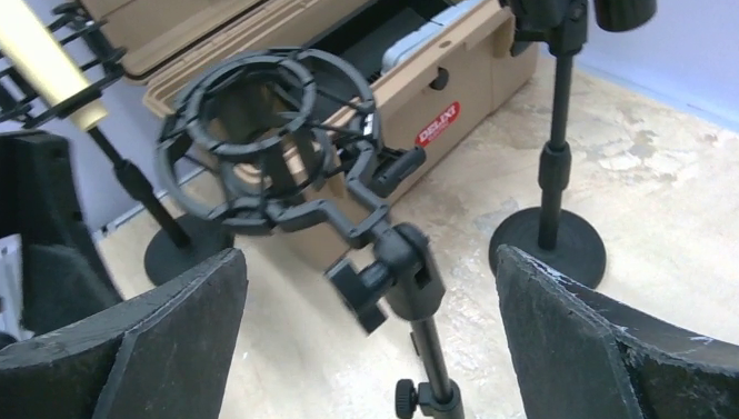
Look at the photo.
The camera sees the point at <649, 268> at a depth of 44.9 centimetres.
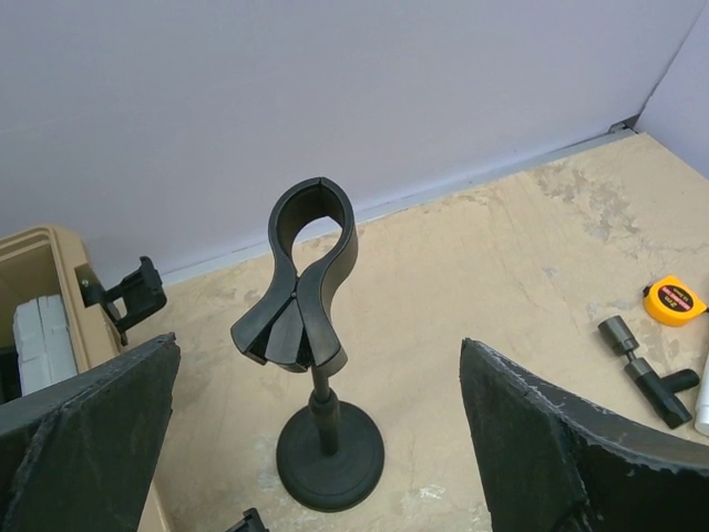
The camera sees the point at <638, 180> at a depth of 74.0 centimetres.
